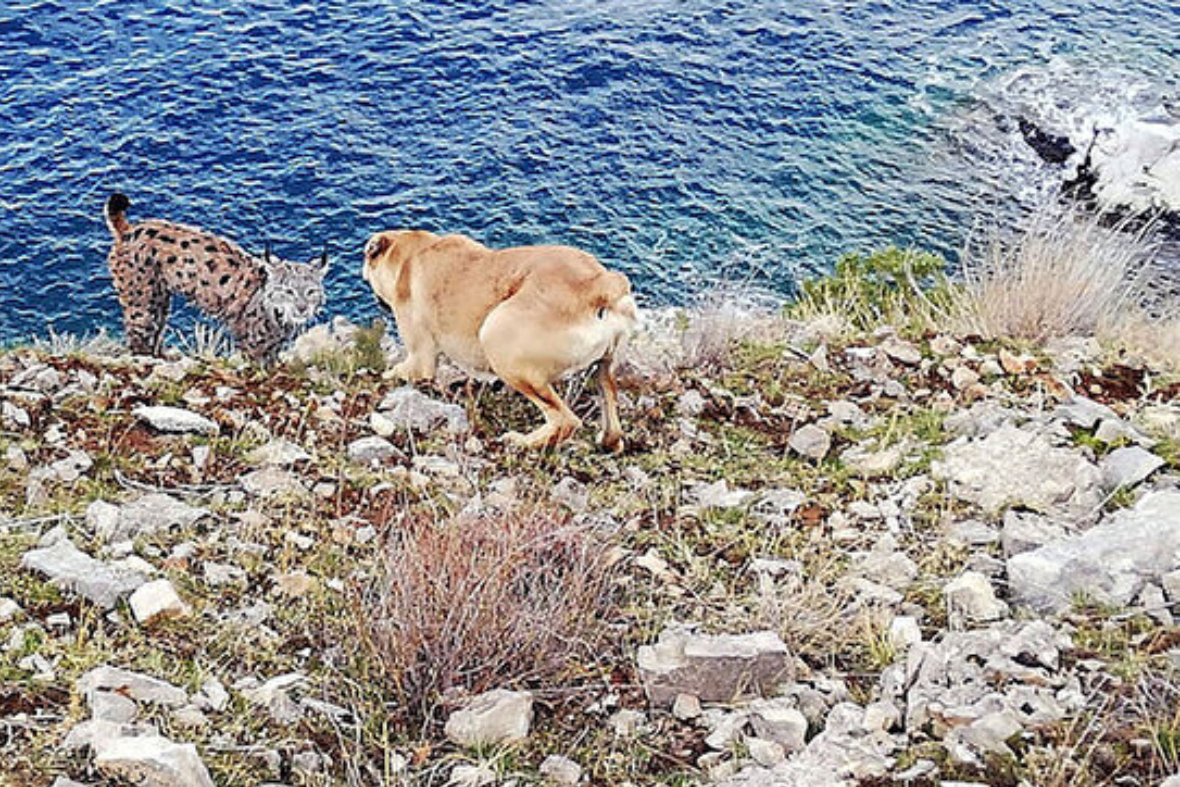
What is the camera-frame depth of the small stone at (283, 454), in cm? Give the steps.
Edge pixels: (246, 455), (311, 455)
True span across the view ~ 32.5 cm
Span in the image = 311 - 246 = 65 px
Focal length ~ 1490 px
Distance = focal length * true span / span in the image = 1490 * 32.5 / 65 = 745.0 cm
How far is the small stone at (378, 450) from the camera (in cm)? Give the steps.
Edge pixels: (346, 455), (400, 450)
True span across the view ~ 27.6 cm
Span in the image = sqrt((400 - 346)**2 + (455 - 450)**2) = 54 px
Distance = focal length * true span / span in the image = 1490 * 27.6 / 54 = 761.6 cm
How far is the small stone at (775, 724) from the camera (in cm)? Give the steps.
Edge pixels: (749, 723), (809, 723)
True span across the view ~ 20.5 cm
Span in the image = 809 - 749 = 60 px
Distance = focal length * true span / span in the image = 1490 * 20.5 / 60 = 509.1 cm
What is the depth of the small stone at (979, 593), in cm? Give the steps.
Edge pixels: (963, 572), (996, 620)
True span across the view ~ 23.0 cm
Span in the image = sqrt((996 - 963)**2 + (620 - 572)**2) = 58 px
Distance = focal length * true span / span in the image = 1490 * 23.0 / 58 = 590.9 cm
